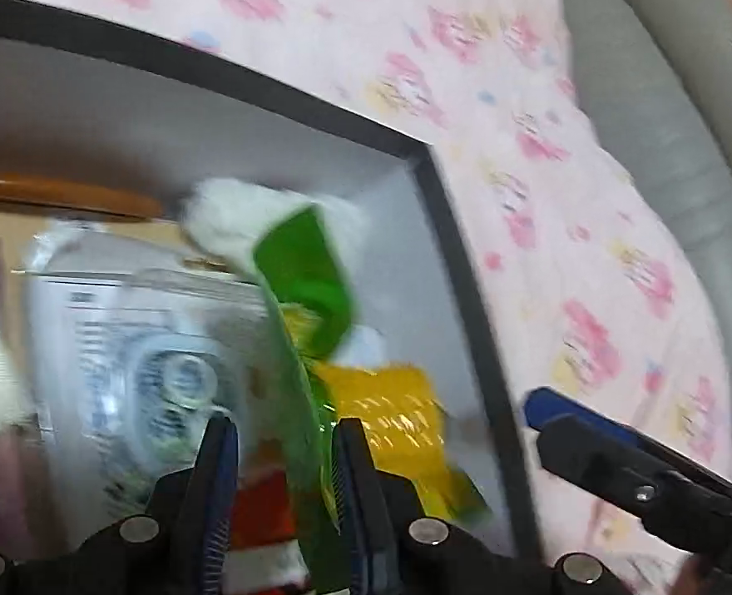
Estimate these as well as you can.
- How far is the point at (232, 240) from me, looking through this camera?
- Close to 215 mm.
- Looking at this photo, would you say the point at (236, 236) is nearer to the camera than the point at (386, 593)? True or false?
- false
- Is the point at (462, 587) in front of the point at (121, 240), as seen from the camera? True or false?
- true
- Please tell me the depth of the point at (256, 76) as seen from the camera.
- About 169 mm from the camera.
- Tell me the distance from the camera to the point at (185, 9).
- I'd estimate 308 mm.
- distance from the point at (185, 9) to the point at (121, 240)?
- It's about 223 mm.
